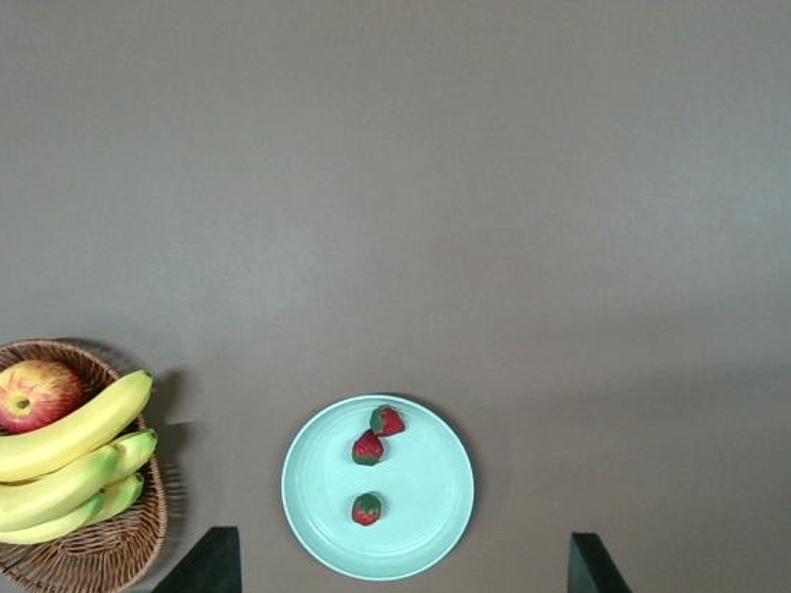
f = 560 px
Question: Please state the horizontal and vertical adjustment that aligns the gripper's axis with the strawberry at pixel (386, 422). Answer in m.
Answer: 0.045 meters to the left and 0.043 meters down

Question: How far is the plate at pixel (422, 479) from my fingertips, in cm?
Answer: roughly 43.5 centimeters

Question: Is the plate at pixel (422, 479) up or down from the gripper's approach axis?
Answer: down

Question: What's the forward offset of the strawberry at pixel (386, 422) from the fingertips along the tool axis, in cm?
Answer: roughly 39.9 centimeters

